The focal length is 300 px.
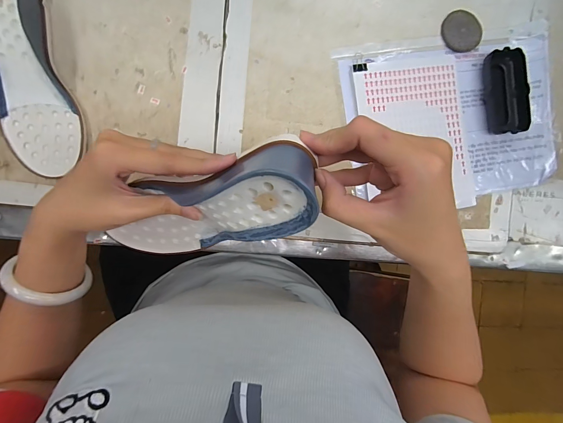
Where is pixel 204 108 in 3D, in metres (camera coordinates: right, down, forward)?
(-0.101, -0.134, 0.387)

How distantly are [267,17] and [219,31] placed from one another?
0.065 metres

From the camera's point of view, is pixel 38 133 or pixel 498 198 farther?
pixel 498 198

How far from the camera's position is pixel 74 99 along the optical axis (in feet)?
1.202

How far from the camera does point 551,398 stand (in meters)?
1.324

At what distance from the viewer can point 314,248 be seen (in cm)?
43.2

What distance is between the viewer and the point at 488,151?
1.398 ft

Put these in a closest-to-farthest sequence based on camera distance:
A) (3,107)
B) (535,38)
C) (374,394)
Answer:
(374,394), (3,107), (535,38)

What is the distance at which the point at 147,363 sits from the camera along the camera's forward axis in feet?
0.660

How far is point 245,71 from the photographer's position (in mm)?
388

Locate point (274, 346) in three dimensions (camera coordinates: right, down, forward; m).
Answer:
(-0.005, 0.100, 0.221)

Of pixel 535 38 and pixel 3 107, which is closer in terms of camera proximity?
pixel 3 107

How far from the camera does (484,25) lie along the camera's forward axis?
41.5 centimetres

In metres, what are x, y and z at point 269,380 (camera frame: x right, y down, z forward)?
(-0.008, 0.113, 0.199)

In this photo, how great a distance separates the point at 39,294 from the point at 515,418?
6.393ft

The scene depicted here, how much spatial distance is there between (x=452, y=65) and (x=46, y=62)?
20.22 inches

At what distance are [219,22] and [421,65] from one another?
276mm

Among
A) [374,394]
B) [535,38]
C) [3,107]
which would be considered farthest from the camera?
[535,38]

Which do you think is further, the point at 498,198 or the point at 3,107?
the point at 498,198

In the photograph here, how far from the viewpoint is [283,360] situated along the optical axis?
211mm

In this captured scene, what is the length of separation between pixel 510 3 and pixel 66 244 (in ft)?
2.039

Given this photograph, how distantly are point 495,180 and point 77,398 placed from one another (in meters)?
0.521

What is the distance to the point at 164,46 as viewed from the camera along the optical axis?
377 mm
